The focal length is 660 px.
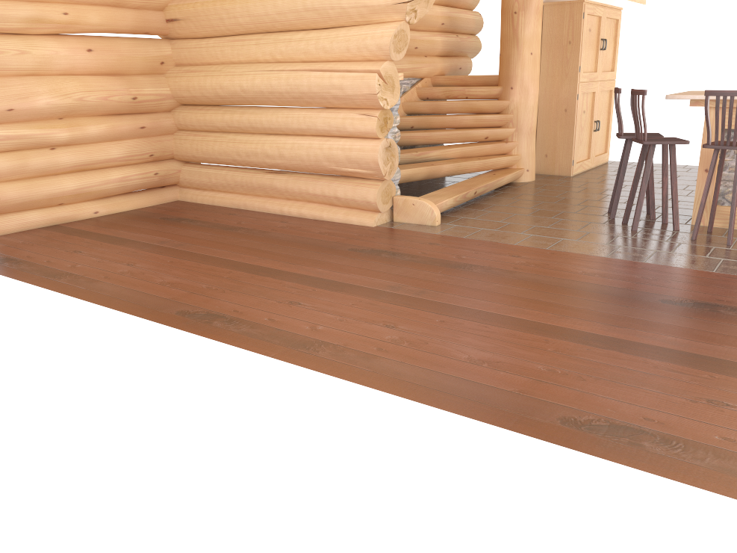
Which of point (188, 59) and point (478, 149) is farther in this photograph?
point (478, 149)

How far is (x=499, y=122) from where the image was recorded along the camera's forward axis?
9134 mm

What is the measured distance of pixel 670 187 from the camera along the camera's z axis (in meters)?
8.66

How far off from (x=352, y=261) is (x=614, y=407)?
9.56ft

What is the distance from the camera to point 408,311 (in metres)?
4.41

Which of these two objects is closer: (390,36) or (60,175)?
(390,36)

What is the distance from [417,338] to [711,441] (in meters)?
1.66

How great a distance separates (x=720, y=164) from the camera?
6041 mm

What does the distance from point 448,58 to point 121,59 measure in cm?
468

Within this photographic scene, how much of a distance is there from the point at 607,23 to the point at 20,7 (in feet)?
26.2

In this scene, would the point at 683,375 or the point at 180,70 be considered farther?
the point at 180,70

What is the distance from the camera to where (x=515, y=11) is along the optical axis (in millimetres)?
8741

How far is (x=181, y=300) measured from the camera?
4.71 metres

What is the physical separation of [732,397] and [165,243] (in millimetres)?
4943

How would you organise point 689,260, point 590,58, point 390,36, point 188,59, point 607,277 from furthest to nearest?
point 590,58 → point 188,59 → point 390,36 → point 689,260 → point 607,277

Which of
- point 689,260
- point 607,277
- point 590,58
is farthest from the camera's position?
point 590,58

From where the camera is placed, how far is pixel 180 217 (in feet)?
24.5

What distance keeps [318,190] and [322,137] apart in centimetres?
57

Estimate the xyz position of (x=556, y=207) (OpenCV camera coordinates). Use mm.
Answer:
(2158, -792, 7601)

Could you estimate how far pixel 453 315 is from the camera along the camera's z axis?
432 cm

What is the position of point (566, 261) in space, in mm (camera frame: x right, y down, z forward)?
(1637, -127, 5482)

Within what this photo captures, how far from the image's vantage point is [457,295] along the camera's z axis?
4698mm

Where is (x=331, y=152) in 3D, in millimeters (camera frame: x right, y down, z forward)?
(-381, -1294, 6896)
